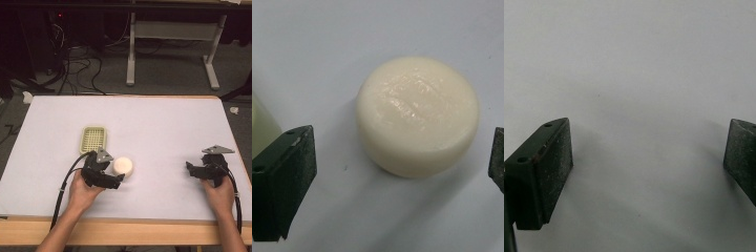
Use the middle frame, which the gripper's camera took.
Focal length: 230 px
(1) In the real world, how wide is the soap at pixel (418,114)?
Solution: 60 mm
